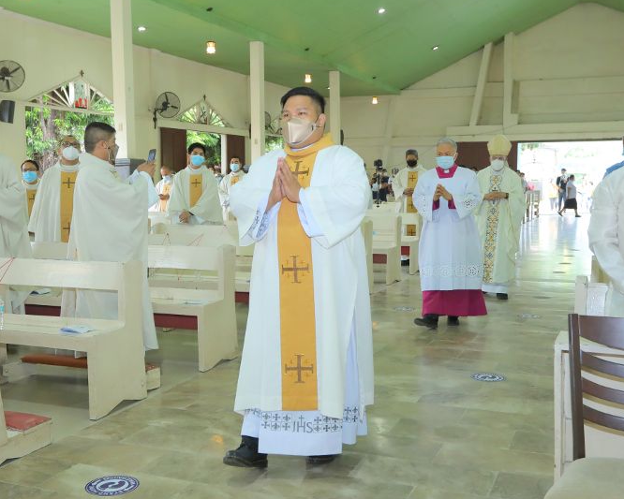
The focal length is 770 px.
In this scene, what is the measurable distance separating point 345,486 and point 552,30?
69.3 ft

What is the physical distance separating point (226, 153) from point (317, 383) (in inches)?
618

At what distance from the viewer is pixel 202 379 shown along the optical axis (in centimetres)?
518

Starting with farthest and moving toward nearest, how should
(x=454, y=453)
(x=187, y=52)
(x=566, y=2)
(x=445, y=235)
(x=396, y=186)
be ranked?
(x=566, y=2)
(x=187, y=52)
(x=396, y=186)
(x=445, y=235)
(x=454, y=453)

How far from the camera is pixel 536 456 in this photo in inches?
143

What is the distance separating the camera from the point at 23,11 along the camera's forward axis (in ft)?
39.6

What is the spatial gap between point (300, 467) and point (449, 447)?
78 cm

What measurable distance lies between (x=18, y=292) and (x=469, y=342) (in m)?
3.62

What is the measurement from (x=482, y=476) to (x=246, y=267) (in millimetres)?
5155

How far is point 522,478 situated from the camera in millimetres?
3365

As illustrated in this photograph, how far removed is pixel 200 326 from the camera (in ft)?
17.7

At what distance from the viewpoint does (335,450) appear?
3428 millimetres

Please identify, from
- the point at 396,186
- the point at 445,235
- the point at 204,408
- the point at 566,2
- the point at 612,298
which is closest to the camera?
the point at 612,298

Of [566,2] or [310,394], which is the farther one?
[566,2]

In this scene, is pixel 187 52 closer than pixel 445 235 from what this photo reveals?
No

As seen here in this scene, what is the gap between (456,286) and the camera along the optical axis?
22.4 ft

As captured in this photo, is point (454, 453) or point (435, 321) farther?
point (435, 321)

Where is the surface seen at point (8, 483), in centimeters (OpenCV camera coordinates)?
(-133, 103, 338)

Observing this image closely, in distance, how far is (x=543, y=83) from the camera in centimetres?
2210

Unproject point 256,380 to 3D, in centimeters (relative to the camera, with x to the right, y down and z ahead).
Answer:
(-25, 59, 344)

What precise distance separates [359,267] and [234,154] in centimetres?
1576

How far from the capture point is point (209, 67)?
57.9 feet

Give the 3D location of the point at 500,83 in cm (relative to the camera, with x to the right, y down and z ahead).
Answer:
(558, -490, 2264)
